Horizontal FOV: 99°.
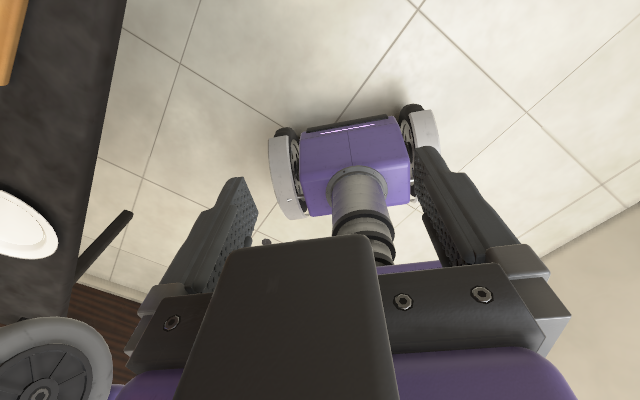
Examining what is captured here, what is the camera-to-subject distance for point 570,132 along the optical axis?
1121mm

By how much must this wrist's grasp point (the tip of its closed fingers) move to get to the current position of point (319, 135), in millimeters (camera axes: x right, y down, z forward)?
(-7, -214, 784)

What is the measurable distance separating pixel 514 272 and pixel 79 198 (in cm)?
55.5

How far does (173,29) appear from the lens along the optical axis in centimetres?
93.3

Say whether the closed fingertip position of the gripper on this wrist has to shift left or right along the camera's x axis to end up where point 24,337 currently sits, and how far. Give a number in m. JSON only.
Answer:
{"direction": "left", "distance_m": 0.190}

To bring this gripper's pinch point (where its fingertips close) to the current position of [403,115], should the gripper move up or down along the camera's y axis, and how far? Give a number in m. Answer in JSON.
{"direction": "up", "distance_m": 0.289}

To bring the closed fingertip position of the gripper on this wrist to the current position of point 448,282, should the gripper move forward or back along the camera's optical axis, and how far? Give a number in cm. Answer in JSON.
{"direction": "back", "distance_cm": 9.1}

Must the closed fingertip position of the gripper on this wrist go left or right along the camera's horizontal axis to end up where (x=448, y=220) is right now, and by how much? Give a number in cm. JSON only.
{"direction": "right", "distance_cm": 4.1}

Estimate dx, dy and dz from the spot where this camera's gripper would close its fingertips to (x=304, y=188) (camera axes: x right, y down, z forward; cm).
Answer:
(-5.5, -2.7, 71.1)

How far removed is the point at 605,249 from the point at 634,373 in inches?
21.24

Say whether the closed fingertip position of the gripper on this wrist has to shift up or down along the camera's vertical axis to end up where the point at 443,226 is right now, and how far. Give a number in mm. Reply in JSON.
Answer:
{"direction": "down", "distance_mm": 21}

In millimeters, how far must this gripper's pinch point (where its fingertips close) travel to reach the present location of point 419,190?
50

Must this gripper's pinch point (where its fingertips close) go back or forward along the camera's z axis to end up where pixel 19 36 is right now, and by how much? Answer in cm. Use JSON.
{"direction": "forward", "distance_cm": 12.8}

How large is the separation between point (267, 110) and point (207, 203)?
59.9 cm

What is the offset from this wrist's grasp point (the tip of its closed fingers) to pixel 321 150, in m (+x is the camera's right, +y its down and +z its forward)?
(-0.001, -0.153, 0.737)

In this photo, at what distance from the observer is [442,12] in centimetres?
88.8

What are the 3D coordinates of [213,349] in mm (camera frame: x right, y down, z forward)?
(-16, 23, 42)

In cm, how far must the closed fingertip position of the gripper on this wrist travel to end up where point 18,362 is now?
21.5

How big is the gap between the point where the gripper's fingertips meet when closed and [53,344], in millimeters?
210

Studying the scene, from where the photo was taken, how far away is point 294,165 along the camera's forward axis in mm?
1025
